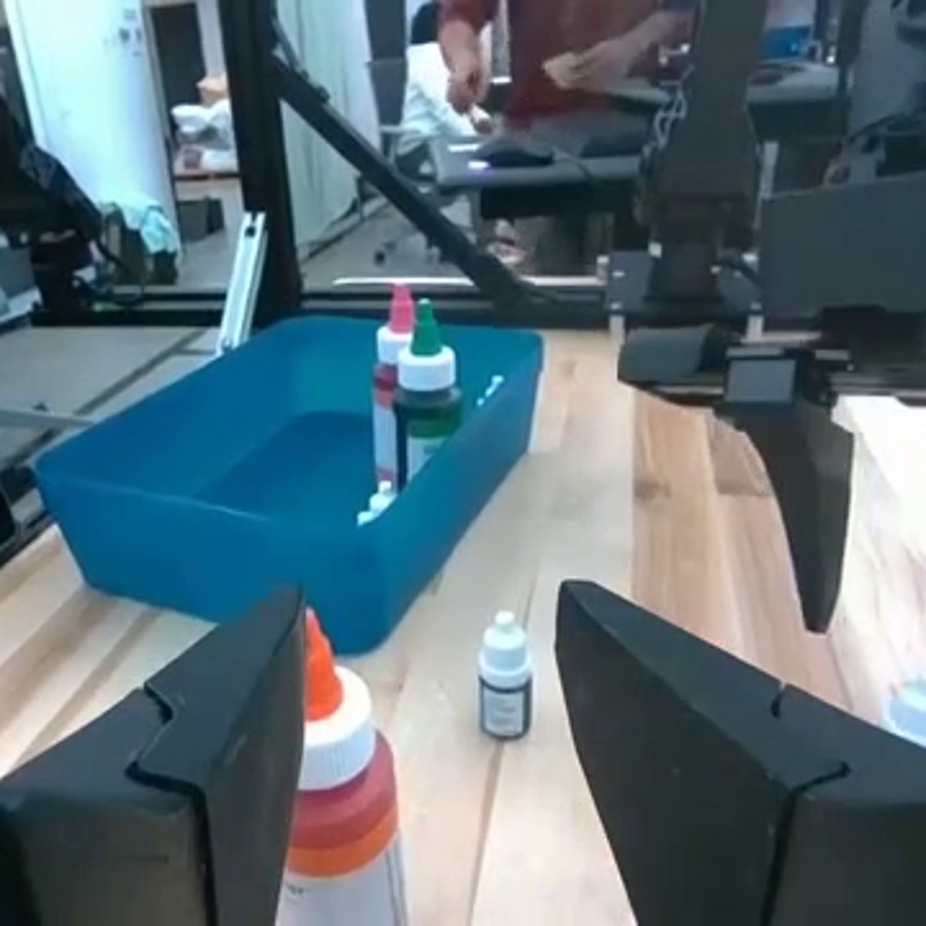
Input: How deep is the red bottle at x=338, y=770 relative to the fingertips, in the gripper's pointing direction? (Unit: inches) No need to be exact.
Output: 2 in
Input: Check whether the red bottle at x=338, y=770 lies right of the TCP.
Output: Nope
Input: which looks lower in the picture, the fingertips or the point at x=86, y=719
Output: The point at x=86, y=719
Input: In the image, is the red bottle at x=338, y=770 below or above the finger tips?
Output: Below
